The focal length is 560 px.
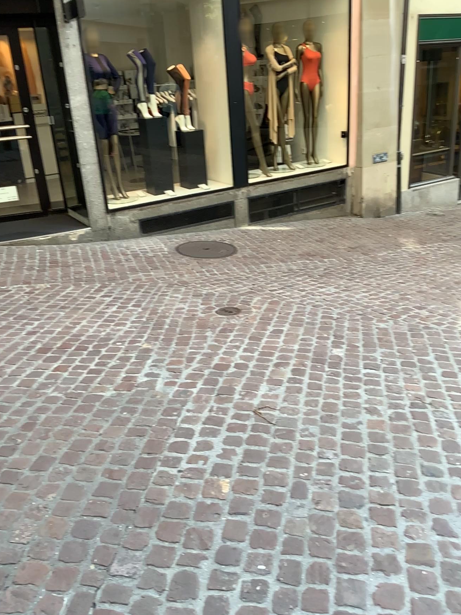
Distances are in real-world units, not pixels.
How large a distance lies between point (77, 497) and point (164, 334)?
1.67 metres

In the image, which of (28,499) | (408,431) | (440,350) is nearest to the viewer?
(28,499)

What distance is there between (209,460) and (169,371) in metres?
0.90

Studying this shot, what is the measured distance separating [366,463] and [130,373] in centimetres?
142

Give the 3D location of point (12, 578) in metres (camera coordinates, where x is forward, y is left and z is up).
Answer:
(1.84, 0.72, -0.89)

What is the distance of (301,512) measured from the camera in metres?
2.06

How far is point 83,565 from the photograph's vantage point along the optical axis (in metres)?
1.88

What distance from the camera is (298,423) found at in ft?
8.63

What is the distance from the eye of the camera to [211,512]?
2073 mm

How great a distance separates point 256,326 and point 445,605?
236 centimetres

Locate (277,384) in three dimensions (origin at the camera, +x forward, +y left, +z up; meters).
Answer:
(3.02, -0.25, -0.42)

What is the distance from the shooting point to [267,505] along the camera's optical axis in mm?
2100

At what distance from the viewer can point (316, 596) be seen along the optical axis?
5.66ft

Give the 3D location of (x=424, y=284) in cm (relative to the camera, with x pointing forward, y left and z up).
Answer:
(488, -169, 20)

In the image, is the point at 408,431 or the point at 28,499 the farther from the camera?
the point at 408,431

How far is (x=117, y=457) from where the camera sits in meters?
2.39

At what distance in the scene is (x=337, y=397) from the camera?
2.87 meters

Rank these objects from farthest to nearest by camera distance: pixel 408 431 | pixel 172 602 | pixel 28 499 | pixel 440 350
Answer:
pixel 440 350, pixel 408 431, pixel 28 499, pixel 172 602

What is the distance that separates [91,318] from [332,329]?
1.73 m

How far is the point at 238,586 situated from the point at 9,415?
148 cm

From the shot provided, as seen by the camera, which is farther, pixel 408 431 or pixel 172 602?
pixel 408 431

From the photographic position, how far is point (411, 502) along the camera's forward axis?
2.11 metres
